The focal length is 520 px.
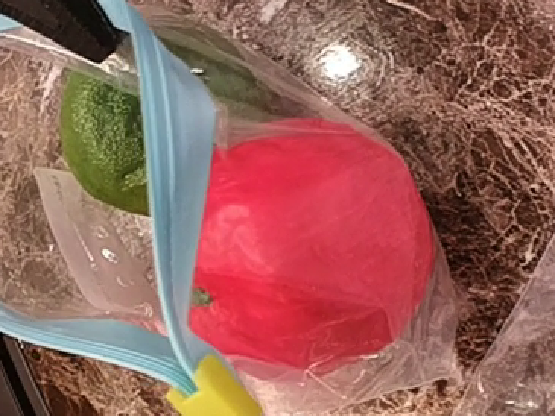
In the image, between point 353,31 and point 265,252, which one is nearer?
point 265,252

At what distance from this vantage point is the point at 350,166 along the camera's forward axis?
124mm

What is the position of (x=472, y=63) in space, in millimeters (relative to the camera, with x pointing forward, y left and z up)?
(188, -76, 56)

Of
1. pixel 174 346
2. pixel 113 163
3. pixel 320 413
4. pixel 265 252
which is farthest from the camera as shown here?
pixel 320 413

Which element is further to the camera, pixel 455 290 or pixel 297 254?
pixel 455 290

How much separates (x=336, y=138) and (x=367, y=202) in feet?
0.060

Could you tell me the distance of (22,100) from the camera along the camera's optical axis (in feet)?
0.842

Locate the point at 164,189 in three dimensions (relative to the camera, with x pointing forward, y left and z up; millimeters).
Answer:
(91, 20, 3)

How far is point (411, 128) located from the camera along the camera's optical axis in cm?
19.1

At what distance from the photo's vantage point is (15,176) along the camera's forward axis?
0.249 metres

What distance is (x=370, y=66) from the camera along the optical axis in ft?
0.656

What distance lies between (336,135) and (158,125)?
0.052 meters

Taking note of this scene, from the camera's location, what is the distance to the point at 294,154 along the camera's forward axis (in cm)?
12.2

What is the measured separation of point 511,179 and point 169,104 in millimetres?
133

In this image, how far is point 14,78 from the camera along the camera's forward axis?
26.1 centimetres

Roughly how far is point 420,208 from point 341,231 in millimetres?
27

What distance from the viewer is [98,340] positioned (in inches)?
3.54

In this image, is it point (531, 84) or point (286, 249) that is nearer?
point (286, 249)

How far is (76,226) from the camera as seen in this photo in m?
0.175

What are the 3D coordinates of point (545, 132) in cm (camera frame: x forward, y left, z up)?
(17.6, -10.0, 2.7)

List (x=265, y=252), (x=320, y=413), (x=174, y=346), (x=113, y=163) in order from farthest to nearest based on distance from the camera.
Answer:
(x=320, y=413), (x=113, y=163), (x=265, y=252), (x=174, y=346)

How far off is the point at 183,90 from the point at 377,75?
0.118 m

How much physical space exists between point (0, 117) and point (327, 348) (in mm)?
232
